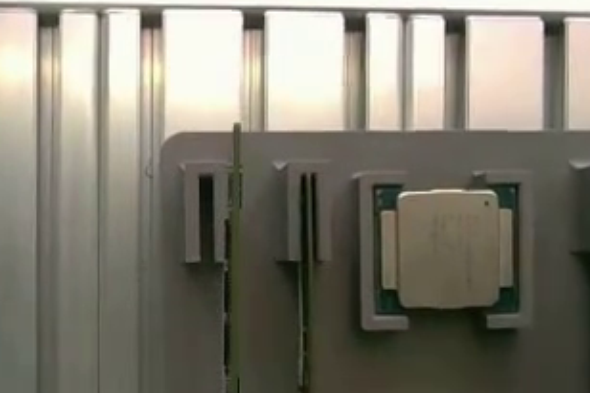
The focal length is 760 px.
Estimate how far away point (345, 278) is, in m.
0.285
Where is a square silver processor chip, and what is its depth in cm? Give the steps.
Pixel: (445, 227)
Edges: (449, 190), (449, 309)
Apparent size = 309 - 190 = 119 px
Real size ~ 4.3 cm
Depth = focal length * real size / apparent size = 760 * 4.3 / 119 = 27.5 cm
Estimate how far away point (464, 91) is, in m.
0.302
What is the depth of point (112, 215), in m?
0.295
